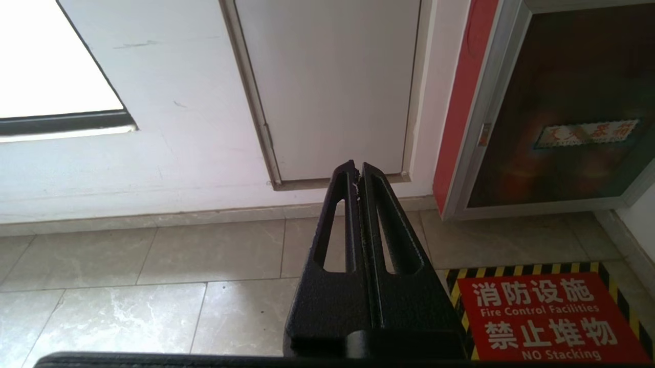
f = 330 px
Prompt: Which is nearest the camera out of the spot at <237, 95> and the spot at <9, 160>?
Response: The spot at <237, 95>

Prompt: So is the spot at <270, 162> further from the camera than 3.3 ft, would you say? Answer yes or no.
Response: Yes

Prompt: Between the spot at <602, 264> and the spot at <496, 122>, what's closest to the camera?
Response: The spot at <496, 122>

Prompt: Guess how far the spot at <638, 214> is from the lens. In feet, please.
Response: 4.1 ft

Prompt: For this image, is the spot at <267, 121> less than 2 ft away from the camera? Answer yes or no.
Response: No

